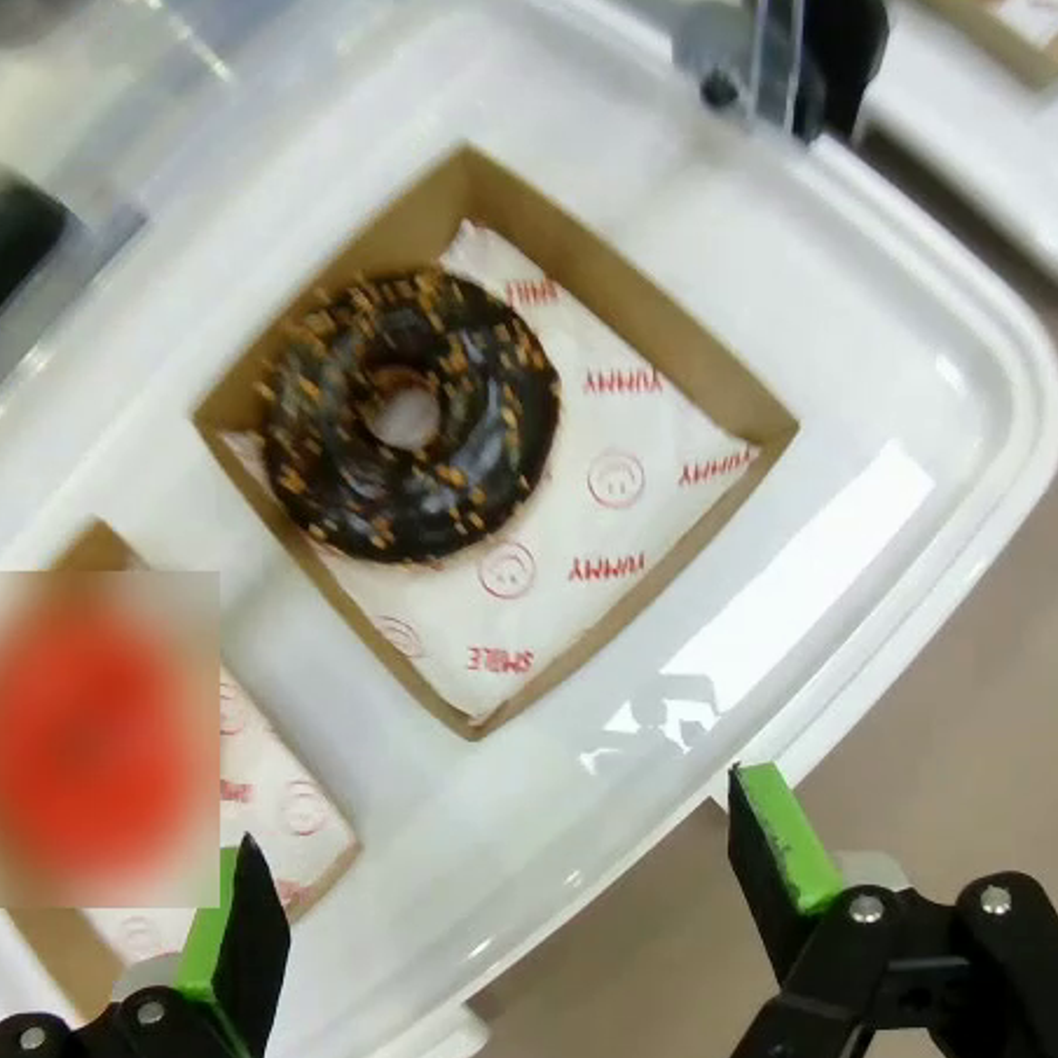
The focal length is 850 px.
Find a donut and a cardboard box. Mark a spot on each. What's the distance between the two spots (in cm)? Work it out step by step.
Donut: pixel (378, 502), depth ≈ 24.8 cm
Cardboard box: pixel (466, 186), depth ≈ 27.1 cm
Difference in the image plane ≈ 11.3 cm
Depth difference = 27.1 − 24.8 = 2.3 cm
Total distance = √(difference in the image plane² + depth difference²) = √(11.3² + 2.3²) = 11.5 cm
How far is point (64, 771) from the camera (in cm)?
26.0
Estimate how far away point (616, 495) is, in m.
0.26
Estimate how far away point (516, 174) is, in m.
0.26
